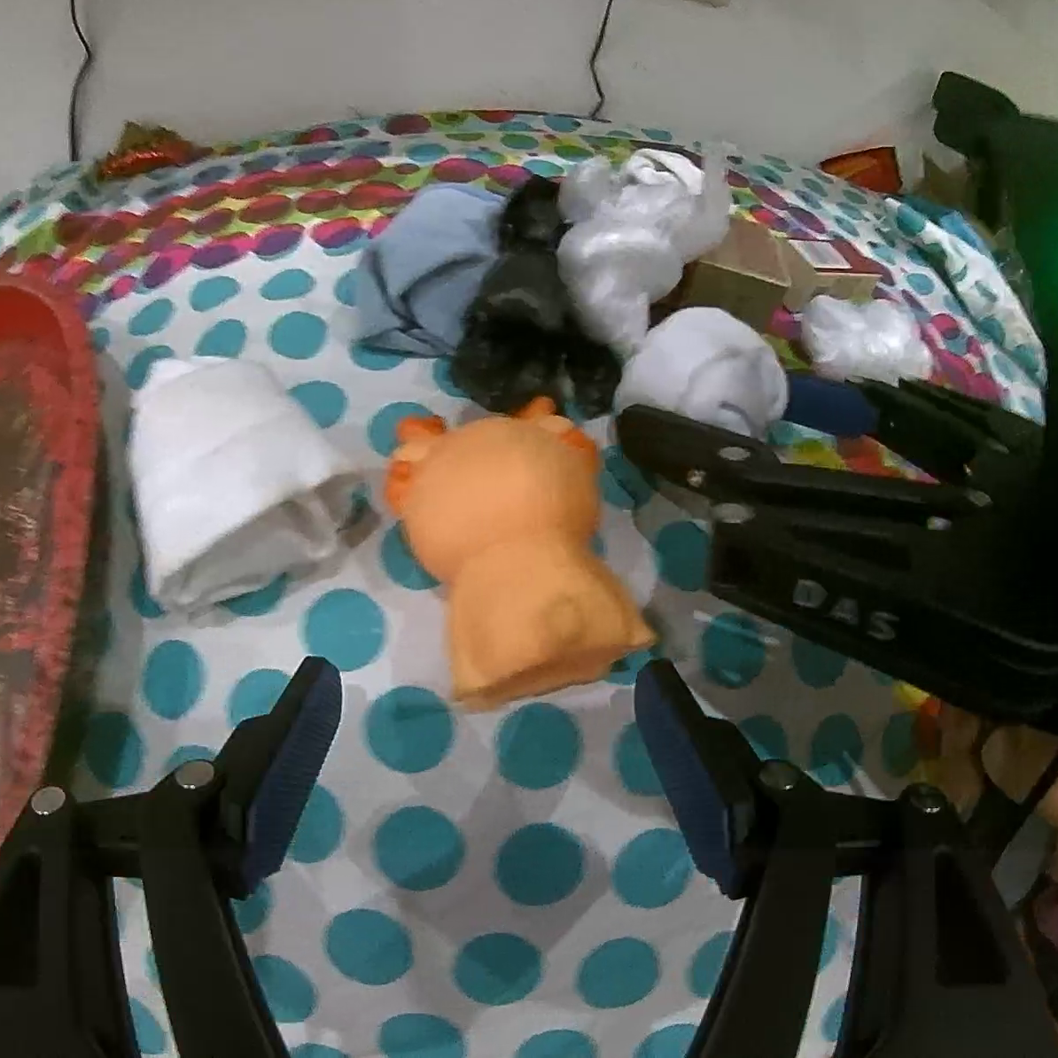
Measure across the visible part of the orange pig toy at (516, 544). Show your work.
Physical span ≈ 4.4 cm
Edge pixels: (429, 571), (598, 520)
Apparent span = √((598 − 429)² + (571 − 520)²) = 177 px
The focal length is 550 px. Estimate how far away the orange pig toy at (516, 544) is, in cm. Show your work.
Distance from the camera = focal length × physical span / apparent span = 550 × 4.4 / 177 = 13.7 cm
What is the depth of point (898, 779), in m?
0.13
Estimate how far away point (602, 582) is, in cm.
11.6
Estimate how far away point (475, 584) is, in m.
0.12
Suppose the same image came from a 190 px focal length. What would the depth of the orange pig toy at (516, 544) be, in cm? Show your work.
Distance from the camera = focal length × physical span / apparent span = 190 × 4.4 / 177 = 4.7 cm
